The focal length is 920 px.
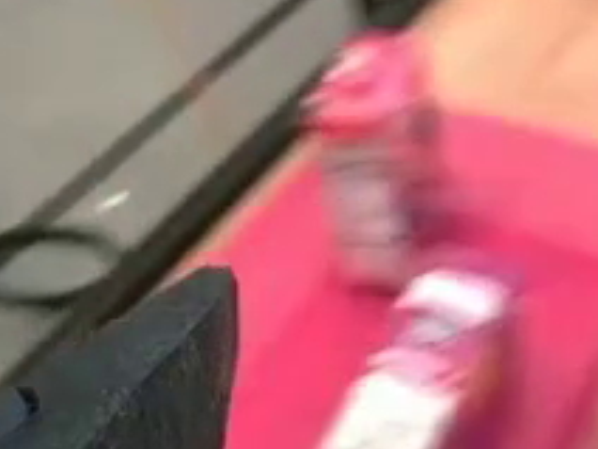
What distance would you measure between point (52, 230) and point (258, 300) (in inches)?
59.26

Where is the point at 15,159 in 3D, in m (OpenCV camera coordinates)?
(-0.636, -0.152, 2.123)

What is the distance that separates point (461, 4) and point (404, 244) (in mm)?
301

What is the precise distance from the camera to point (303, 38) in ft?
7.460

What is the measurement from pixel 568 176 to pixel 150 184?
1532mm

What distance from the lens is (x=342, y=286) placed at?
1.652 ft

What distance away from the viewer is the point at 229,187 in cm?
58.5

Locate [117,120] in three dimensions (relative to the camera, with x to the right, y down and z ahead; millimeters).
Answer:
(-419, -247, 2162)

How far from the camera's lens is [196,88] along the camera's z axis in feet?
7.208

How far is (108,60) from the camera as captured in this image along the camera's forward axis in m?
2.372

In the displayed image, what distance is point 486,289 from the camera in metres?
0.375

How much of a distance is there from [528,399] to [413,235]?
0.323 ft

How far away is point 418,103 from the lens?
43.6 centimetres

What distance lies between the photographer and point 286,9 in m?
2.390

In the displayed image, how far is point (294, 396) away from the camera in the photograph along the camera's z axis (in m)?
0.457

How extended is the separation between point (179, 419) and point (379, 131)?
0.334 m

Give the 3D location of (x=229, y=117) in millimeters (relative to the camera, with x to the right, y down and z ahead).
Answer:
(-152, -246, 2080)

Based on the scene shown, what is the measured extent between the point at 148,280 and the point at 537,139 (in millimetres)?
237
